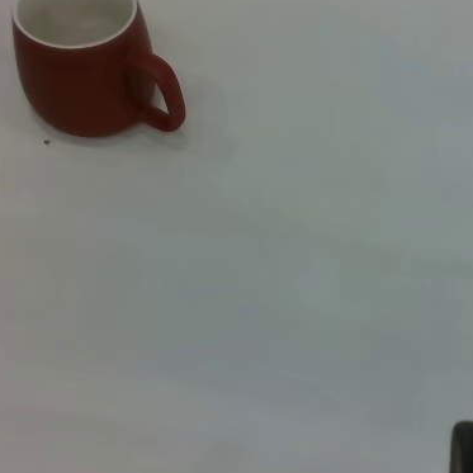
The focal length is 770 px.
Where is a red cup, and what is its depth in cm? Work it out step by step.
Position in the image: (84, 66)
Edge pixels: (18, 71), (151, 44)
Apparent span = sqrt((151 - 18)^2 + (71 - 44)^2) = 136 px
Real span ≈ 9.3 cm
Distance from the camera = focal length * real span / apparent span = 770 * 9.3 / 136 = 52.7 cm
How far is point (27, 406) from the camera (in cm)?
47.6
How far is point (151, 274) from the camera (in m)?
0.53
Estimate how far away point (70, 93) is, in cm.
53.6
